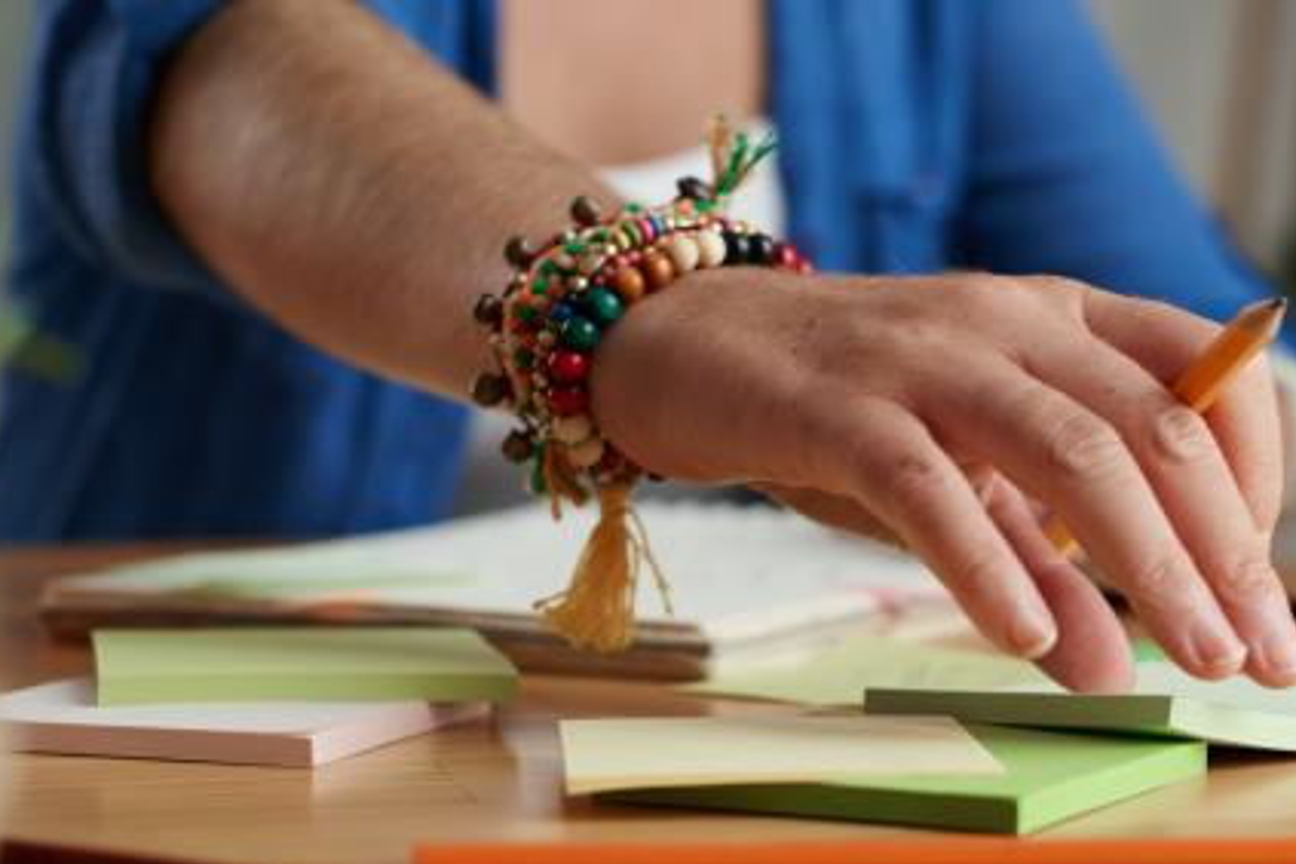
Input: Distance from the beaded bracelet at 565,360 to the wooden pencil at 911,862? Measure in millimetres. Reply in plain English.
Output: Straight-line distance, the wooden pencil at 911,862 to the beaded bracelet at 565,360: 208 mm.
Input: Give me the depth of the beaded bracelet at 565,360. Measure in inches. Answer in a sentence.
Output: The camera is separated from the beaded bracelet at 565,360 by 32.4 in.
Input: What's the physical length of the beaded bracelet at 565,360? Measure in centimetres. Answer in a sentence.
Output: The length of the beaded bracelet at 565,360 is about 11.2 cm.
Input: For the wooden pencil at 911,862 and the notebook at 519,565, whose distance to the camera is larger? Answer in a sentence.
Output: Comparing the wooden pencil at 911,862 with the notebook at 519,565, the object at greater depth is the notebook.
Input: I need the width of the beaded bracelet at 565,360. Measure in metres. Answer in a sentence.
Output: The beaded bracelet at 565,360 is roughly 0.070 m across.
